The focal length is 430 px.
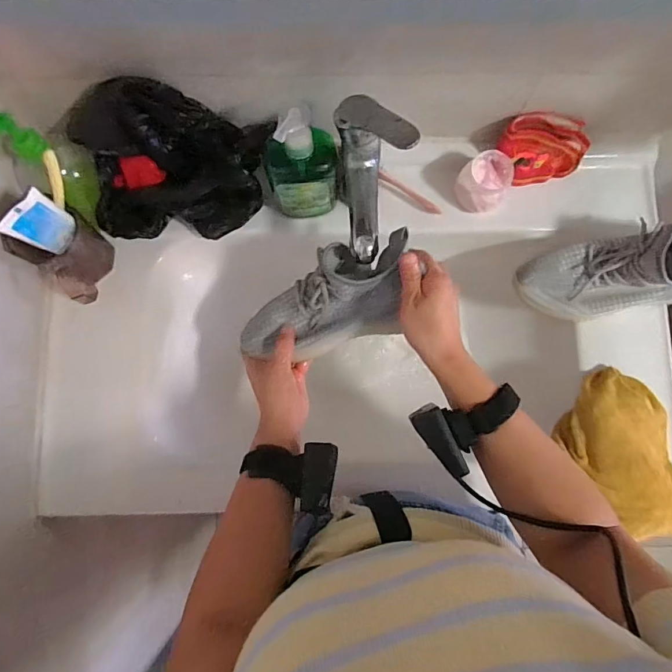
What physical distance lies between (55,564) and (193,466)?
22.7 cm

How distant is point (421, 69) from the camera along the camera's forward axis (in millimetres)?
503

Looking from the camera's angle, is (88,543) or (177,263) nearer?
(177,263)

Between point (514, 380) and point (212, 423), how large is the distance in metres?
0.438

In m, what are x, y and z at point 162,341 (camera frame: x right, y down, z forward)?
(-0.234, 0.008, 0.585)

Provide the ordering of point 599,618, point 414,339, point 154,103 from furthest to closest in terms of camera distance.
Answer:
point 154,103 > point 414,339 > point 599,618

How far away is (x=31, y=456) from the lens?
523 millimetres

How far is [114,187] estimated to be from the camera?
540 mm

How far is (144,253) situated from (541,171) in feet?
1.755

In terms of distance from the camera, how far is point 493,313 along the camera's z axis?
0.635m

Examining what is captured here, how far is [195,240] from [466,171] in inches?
14.42

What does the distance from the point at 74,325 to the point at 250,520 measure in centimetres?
34.9

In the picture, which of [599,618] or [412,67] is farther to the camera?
[412,67]

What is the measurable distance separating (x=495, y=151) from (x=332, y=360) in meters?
0.364

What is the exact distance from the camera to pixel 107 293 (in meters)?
0.568

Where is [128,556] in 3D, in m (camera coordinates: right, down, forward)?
(-0.349, 0.372, 0.724)

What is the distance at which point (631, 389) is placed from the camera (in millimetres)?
516

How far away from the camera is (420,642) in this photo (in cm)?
22.0

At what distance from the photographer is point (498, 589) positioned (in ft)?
0.786

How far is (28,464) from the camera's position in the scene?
1.702 ft

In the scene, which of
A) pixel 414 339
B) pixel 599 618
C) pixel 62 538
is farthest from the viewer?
pixel 62 538

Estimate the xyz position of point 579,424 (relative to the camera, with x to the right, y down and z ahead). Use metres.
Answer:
(0.295, 0.108, 0.516)

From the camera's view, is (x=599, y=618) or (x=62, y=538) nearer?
(x=599, y=618)
